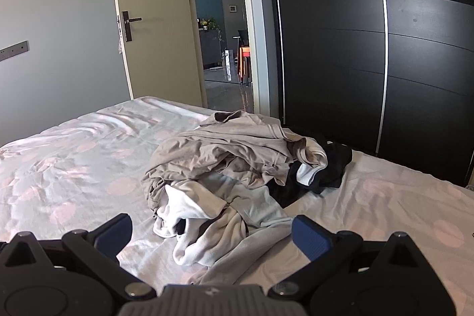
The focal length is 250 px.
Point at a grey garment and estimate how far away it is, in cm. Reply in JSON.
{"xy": [248, 147], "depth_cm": 42.8}
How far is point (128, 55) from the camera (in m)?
1.816
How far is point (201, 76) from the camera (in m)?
2.458
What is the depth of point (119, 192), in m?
0.523
